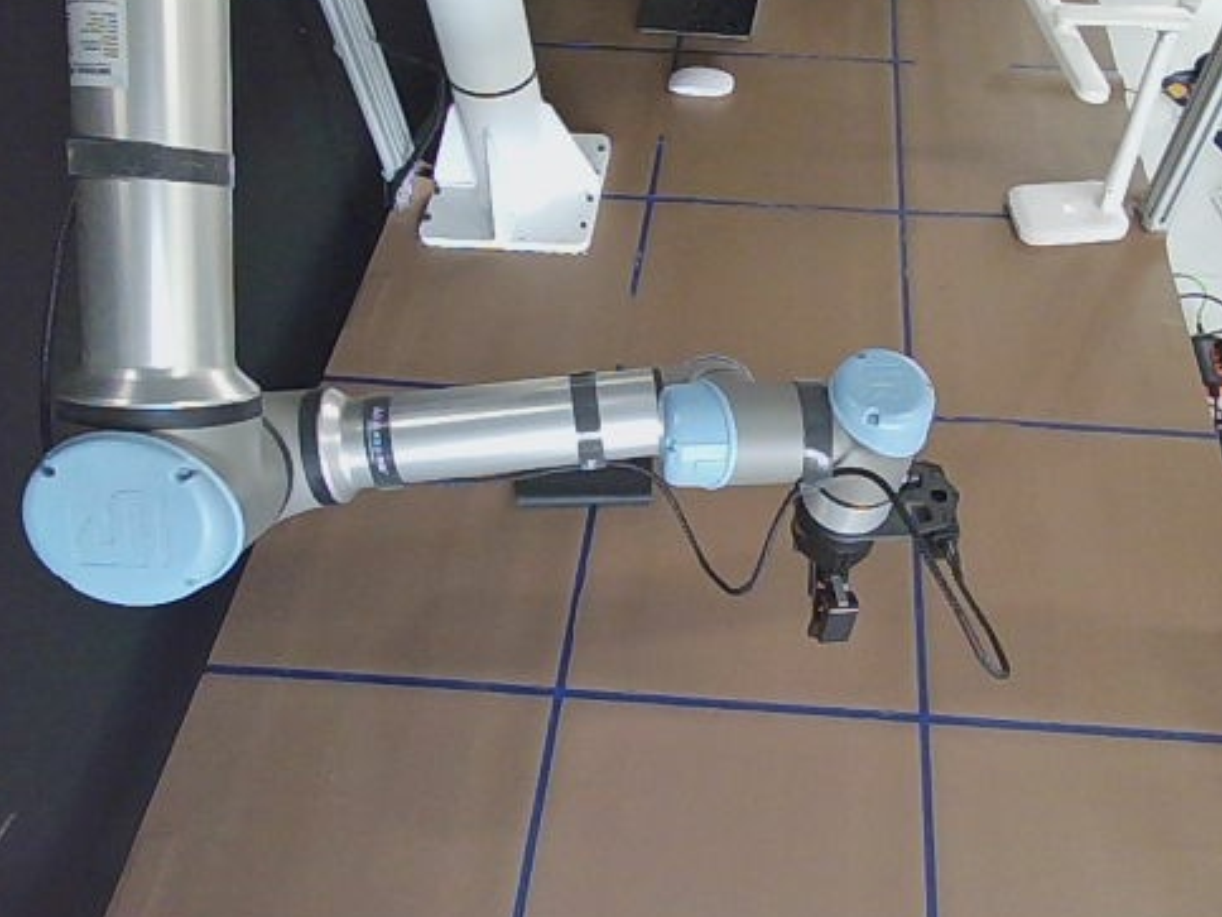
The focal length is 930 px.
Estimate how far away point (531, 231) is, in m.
1.417
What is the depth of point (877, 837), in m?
0.938
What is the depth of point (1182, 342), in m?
1.311
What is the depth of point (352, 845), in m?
0.936
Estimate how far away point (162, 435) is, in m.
0.564
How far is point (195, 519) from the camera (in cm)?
57.0
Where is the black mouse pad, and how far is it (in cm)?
(579, 486), 115.1 cm
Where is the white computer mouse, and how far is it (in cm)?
(700, 82), 163.0 cm
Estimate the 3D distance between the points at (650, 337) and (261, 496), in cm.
73.3
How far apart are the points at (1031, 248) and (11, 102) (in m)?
1.235
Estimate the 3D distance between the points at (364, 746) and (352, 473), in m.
0.403
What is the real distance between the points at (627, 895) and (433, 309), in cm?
83.4
